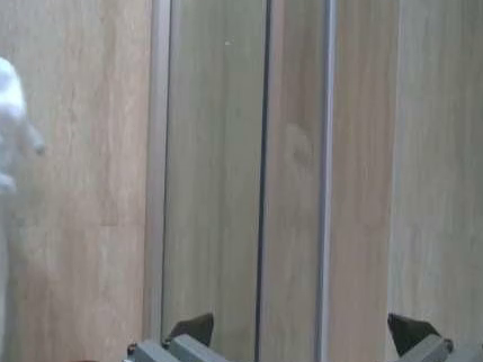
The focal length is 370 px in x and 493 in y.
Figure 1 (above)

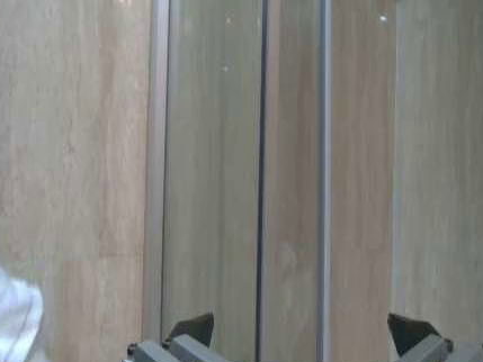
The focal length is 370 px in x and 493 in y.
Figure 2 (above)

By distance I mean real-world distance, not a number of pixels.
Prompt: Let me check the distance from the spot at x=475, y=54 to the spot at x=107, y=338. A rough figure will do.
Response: approximately 1.14 m

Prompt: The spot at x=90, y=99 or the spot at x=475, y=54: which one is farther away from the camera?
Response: the spot at x=475, y=54

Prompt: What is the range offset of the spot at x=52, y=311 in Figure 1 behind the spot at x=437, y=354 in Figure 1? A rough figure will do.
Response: approximately 0.59 m

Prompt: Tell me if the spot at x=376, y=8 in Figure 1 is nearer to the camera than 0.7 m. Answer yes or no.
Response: no

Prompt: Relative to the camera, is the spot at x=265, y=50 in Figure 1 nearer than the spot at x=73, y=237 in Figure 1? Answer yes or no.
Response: yes

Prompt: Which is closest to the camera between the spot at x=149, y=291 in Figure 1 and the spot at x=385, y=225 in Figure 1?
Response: the spot at x=149, y=291 in Figure 1

